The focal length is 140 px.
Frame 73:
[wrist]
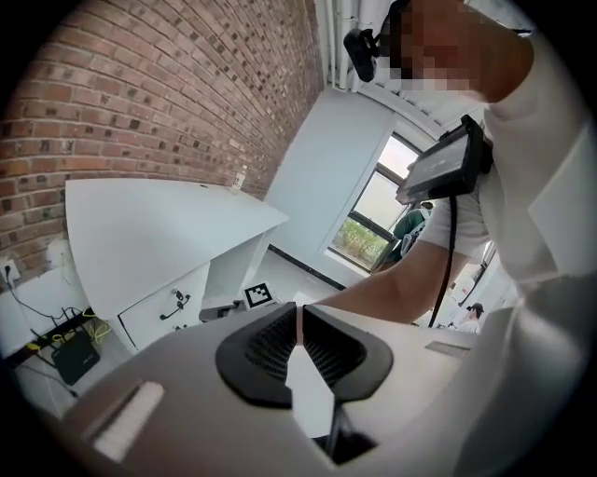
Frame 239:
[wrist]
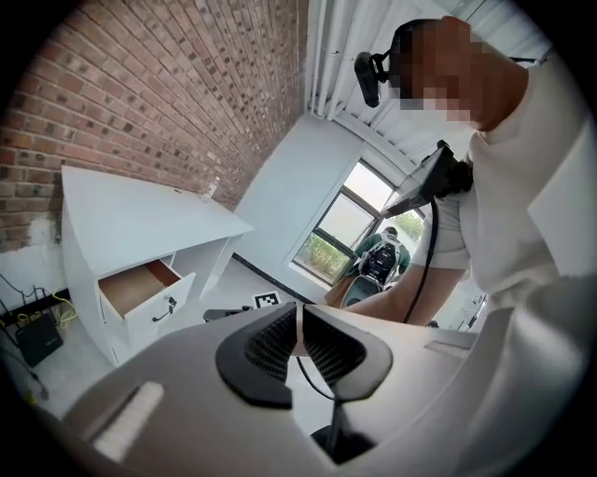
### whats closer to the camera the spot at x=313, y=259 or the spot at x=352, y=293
the spot at x=352, y=293

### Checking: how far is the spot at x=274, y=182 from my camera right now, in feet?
6.6 ft

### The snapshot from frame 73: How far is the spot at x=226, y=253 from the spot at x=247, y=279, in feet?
1.3 ft

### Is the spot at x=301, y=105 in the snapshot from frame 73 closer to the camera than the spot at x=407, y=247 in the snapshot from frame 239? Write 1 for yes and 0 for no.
1

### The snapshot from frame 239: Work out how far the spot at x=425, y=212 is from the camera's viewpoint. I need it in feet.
7.5 ft

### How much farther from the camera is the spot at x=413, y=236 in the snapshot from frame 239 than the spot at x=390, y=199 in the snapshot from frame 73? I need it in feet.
1.3 ft

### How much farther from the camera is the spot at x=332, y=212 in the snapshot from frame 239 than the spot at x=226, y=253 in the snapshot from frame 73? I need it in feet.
4.5 ft

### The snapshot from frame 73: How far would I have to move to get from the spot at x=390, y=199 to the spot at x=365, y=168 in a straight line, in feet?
2.4 ft

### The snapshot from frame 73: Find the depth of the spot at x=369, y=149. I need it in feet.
5.3 ft

